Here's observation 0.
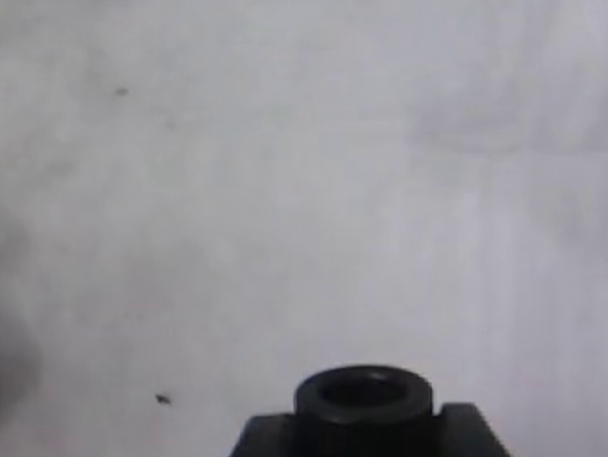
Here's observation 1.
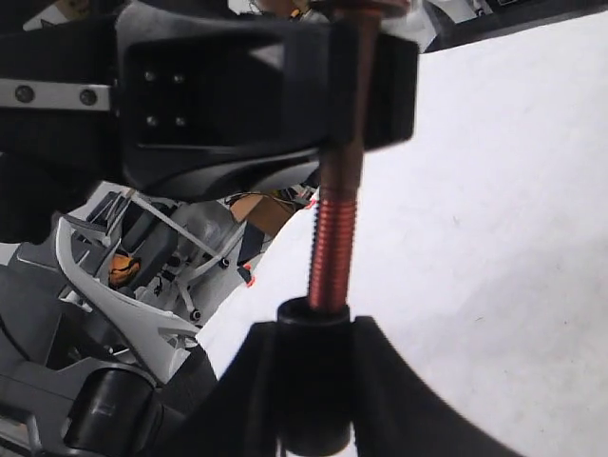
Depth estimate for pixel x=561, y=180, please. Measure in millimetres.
about 398 mm
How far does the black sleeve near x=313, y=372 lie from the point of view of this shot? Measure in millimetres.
about 102 mm
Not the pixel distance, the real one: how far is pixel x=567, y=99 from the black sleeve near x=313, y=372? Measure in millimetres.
about 457 mm
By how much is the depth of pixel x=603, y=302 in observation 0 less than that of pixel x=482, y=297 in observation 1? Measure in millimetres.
156 mm
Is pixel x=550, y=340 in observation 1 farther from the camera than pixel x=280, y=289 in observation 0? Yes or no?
yes
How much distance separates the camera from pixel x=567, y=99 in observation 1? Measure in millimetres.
about 456 mm
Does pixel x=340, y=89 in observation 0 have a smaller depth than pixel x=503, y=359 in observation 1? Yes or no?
yes
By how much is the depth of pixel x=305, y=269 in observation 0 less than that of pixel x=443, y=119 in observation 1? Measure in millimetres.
362 mm
